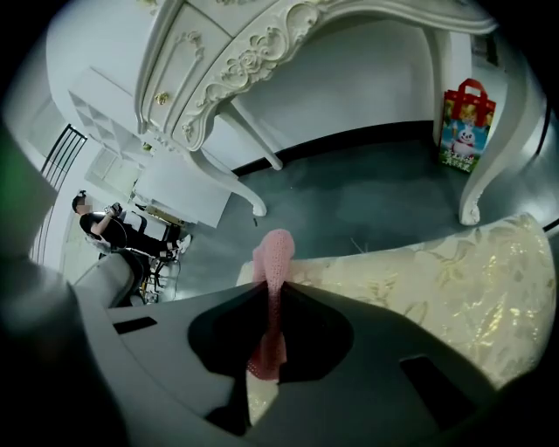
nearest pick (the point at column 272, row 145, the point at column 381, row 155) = point at column 381, row 155
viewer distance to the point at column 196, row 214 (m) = 1.02
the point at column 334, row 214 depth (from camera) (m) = 0.56
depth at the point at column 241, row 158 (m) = 1.03
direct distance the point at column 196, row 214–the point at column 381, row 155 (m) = 1.32
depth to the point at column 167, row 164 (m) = 0.80
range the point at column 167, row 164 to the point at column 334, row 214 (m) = 1.20
